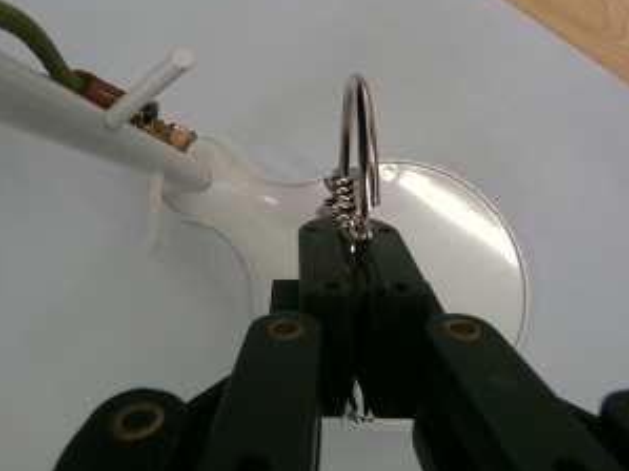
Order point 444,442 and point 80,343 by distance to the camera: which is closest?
Point 444,442

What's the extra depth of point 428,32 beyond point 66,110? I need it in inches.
5.8 in

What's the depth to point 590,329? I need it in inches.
11.3 in

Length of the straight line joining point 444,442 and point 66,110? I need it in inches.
6.0 in

